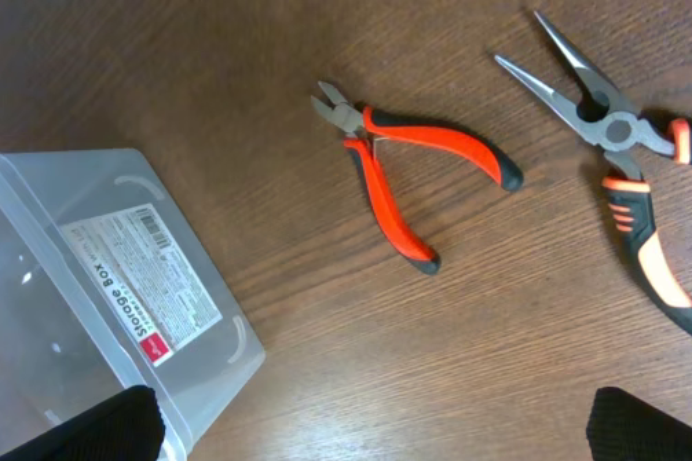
The side offset from the fingertips to the container at x=88, y=308 works out to 13.3 cm to the left.
Measured left/right from the fingertips, the white label at x=121, y=241 sits 13.6 cm to the left.
The fingertips would draw level with the white label at x=121, y=241 after a forward move of 14.5 cm.
Moving straight along its axis, the tool tip reaches the level of the container at x=88, y=308 after 10.3 cm.
